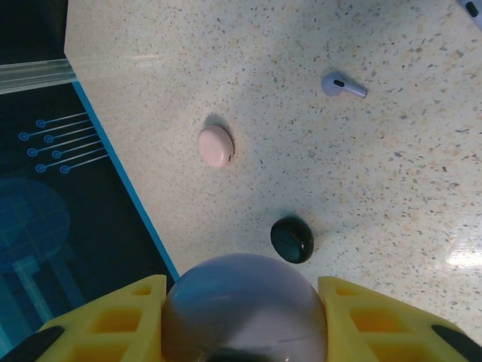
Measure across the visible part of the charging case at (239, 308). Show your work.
Physical size: about 3.9 cm
Endpoints: (165, 308), (322, 308)
Apparent size = 322 - 165 = 157 px
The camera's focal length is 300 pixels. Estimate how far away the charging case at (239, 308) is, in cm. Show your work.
Depth = focal length * physical size / apparent size = 300 * 3.9 / 157 = 7.5 cm
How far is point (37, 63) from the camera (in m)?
0.622
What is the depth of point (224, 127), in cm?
33.1
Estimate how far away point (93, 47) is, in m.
0.503
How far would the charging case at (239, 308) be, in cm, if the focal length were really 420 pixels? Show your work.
Depth = focal length * physical size / apparent size = 420 * 3.9 / 157 = 10.4 cm
